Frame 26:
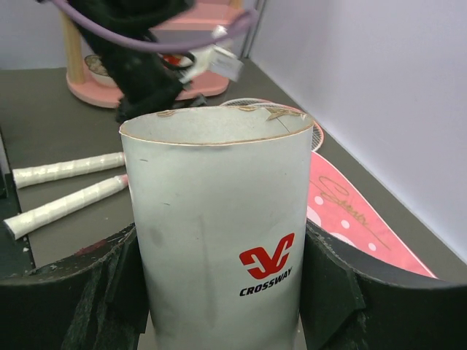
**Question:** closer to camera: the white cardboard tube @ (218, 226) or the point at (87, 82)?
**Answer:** white cardboard tube @ (218, 226)

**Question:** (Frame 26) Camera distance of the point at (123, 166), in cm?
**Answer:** 51.2

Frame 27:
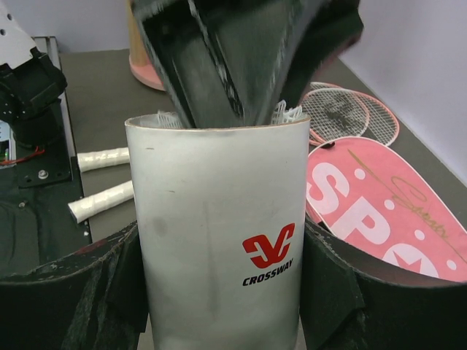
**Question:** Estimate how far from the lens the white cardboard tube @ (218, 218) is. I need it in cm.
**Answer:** 7.8

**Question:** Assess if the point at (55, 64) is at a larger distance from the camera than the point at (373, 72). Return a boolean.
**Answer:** false

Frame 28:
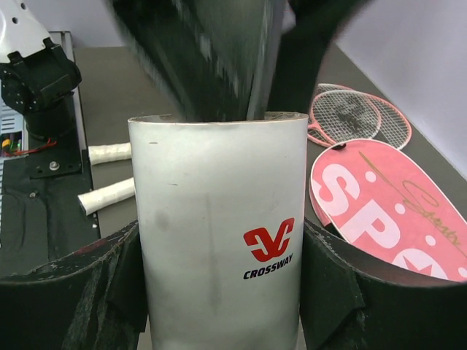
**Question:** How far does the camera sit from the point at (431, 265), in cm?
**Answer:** 44.0

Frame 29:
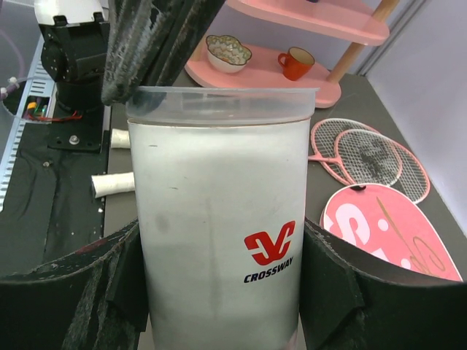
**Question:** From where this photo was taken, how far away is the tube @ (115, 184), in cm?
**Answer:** 38.7

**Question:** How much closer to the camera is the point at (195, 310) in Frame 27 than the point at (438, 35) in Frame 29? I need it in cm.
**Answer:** 61.9

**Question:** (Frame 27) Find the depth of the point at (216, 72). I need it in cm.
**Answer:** 11.6

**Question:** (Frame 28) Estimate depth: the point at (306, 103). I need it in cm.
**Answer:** 18.8

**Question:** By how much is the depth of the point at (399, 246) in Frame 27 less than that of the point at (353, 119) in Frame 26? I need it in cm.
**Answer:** 29.7

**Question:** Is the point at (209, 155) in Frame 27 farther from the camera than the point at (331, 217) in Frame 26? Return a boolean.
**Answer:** false

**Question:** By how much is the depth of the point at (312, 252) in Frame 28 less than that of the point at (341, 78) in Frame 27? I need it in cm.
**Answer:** 65.1

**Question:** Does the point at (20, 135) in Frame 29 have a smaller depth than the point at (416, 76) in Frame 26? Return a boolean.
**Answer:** true

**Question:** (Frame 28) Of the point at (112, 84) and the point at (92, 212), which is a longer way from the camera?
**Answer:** point at (112, 84)

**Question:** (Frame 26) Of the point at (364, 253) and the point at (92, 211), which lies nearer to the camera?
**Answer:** point at (364, 253)

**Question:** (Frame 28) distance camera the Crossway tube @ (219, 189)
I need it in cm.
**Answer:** 7.8

